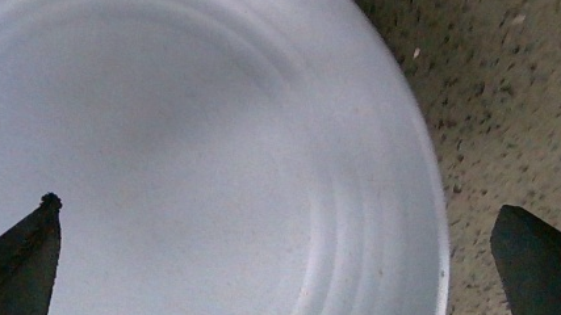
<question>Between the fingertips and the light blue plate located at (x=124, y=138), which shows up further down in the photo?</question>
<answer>the fingertips</answer>
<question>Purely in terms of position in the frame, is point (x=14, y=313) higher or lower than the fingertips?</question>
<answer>lower</answer>
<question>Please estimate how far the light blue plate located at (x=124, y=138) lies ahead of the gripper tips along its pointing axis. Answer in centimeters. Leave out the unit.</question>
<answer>7.4</answer>
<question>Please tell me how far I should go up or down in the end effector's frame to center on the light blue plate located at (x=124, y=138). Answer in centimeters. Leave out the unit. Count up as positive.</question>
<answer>-3.1</answer>
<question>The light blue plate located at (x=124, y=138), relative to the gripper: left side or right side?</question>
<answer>left</answer>
